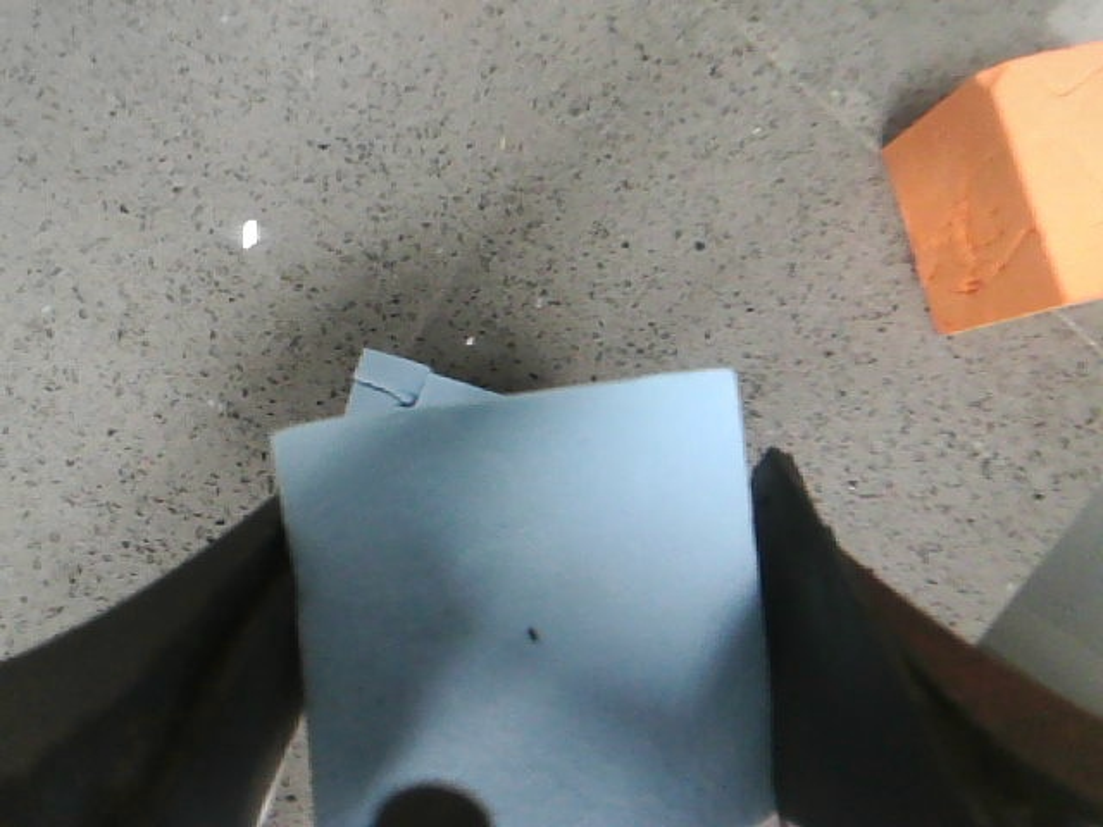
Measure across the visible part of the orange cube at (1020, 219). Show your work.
True span: about 6.1 cm
Edges: (986, 71), (1042, 309)
Span in pixels = sqrt((1042 - 986)^2 + (309 - 71)^2) = 244 px
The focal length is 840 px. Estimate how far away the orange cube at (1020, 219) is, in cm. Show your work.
Distance from the camera = focal length * true span / span in pixels = 840 * 6.1 / 244 = 21.0 cm
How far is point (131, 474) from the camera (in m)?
0.246
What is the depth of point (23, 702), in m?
0.067
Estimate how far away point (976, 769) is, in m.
0.068
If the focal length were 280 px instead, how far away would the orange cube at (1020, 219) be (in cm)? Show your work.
Distance from the camera = focal length * true span / span in pixels = 280 * 6.1 / 244 = 7.0 cm
